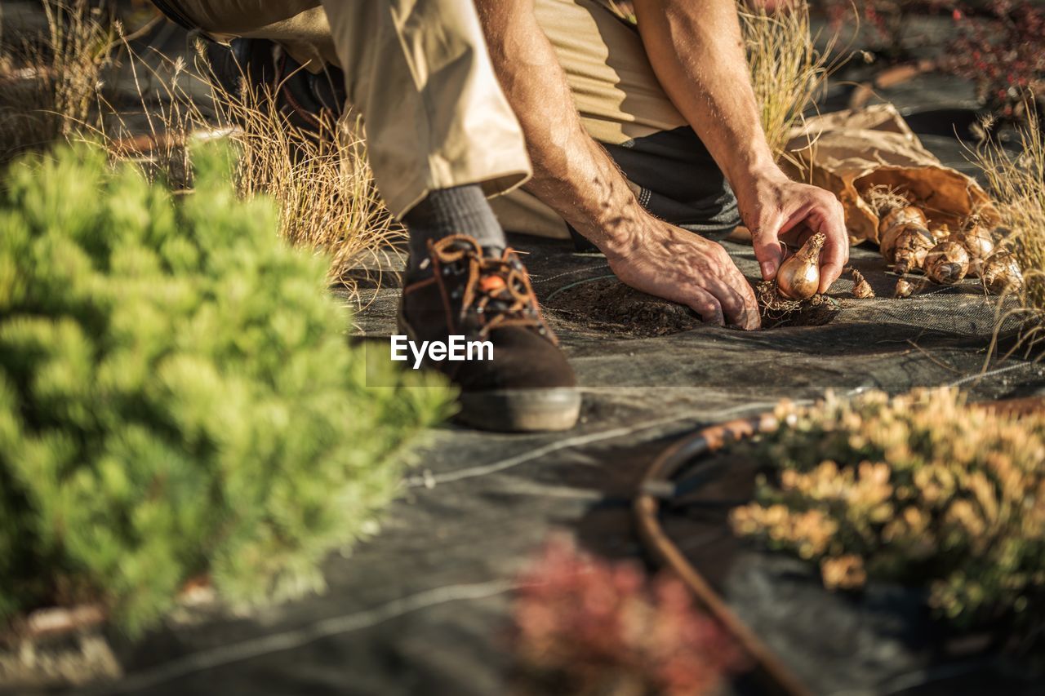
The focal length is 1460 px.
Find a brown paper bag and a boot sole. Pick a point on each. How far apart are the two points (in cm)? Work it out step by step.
Brown paper bag: at (881, 163), depth ≈ 212.1 cm
Boot sole: at (513, 404), depth ≈ 138.7 cm
Offset in the image plane ≈ 61.8 cm
Depth offset = 212.1 - 138.7 = 73.4 cm
Total distance = sqrt(offset in the image plane^2 + depth offset^2) = sqrt(61.8^2 + 73.4^2) = 96.0 cm
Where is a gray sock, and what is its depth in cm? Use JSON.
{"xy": [452, 220], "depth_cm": 146.5}
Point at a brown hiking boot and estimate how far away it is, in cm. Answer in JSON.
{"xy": [500, 323], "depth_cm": 143.8}
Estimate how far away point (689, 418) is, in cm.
144.4
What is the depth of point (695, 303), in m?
1.742
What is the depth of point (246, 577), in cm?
112.9
